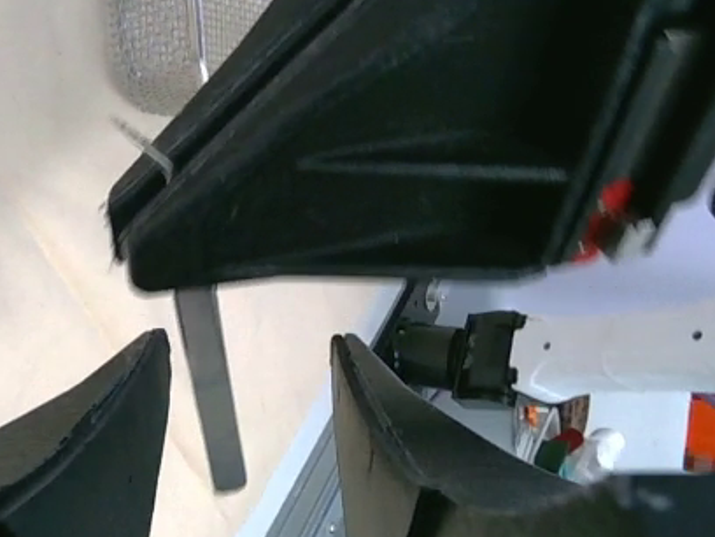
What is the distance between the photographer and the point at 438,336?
651mm

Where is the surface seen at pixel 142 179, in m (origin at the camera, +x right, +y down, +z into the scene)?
(-0.039, -0.016, 0.122)

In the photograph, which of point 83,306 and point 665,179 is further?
point 83,306

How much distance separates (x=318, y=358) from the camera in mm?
554

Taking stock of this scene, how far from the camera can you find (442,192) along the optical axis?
0.136 m

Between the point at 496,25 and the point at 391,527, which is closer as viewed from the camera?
the point at 391,527

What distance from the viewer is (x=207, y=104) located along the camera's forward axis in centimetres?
12.1

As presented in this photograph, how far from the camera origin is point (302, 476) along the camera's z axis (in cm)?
54.5

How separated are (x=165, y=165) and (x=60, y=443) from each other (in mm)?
56

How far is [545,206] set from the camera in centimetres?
13.6

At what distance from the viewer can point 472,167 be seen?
13.2 centimetres

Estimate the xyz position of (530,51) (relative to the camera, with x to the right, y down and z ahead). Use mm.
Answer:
(30, -38, 125)

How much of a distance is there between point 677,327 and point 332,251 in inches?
16.27

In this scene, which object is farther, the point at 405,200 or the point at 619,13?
the point at 405,200

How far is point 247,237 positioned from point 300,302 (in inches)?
15.80

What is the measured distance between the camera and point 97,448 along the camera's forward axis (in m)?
0.087

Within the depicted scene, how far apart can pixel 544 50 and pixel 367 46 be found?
1.39 inches

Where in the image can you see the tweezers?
(211, 409)
